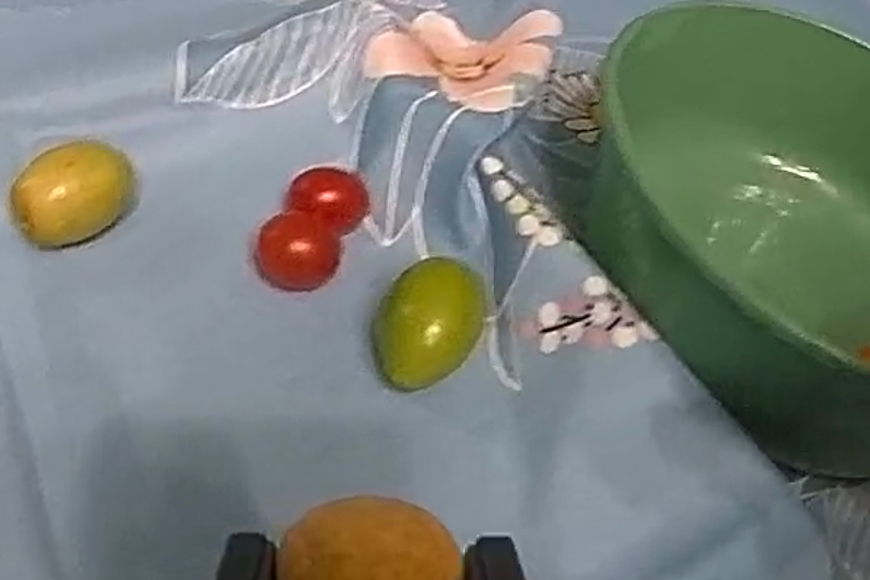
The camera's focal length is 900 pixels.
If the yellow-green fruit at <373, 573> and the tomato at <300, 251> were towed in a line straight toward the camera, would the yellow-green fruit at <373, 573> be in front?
yes

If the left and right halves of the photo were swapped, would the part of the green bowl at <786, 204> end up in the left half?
yes

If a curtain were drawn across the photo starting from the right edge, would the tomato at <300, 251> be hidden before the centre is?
no

